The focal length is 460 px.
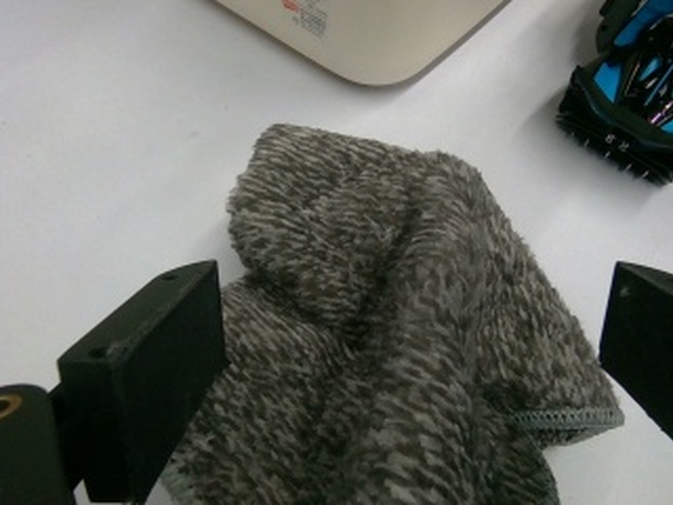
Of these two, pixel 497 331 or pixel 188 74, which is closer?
pixel 497 331

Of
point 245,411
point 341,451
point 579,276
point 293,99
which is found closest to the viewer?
point 341,451

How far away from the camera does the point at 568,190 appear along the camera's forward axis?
0.204 meters

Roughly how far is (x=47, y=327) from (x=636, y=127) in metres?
0.247

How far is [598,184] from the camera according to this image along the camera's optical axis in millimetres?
206

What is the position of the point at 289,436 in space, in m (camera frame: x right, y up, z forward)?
(-0.012, -0.047, 0.118)

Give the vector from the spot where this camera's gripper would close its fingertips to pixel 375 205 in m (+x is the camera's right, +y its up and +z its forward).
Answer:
(-0.007, 0.022, 0.027)

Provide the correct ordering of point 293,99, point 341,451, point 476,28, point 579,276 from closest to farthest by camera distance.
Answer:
point 341,451
point 579,276
point 293,99
point 476,28

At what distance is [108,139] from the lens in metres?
0.221

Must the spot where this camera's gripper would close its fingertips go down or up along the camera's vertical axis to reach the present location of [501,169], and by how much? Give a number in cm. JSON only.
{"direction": "up", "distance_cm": 4.7}

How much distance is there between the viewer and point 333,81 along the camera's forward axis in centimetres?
23.7

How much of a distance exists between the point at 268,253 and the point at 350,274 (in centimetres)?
2.5

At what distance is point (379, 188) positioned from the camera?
14.1 cm

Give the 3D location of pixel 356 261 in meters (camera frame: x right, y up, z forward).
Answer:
(0.006, -0.003, 0.138)

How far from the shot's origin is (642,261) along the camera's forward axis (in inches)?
7.34

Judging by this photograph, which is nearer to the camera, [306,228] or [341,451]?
[341,451]

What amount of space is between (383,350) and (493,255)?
51mm

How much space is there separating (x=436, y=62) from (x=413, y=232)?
16.2 cm

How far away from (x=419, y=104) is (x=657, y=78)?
11.0 cm

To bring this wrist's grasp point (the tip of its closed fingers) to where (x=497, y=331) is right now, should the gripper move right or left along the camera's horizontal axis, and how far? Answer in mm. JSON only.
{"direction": "right", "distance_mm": 30}

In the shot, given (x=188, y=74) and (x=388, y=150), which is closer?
(x=388, y=150)

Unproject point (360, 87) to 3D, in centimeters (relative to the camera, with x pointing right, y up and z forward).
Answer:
(1.3, 8.5, 23.5)

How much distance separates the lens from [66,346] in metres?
0.174

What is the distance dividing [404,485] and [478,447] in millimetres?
17

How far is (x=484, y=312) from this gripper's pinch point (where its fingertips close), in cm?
3.6

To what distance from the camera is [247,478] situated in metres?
0.113

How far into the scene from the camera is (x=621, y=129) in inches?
7.32
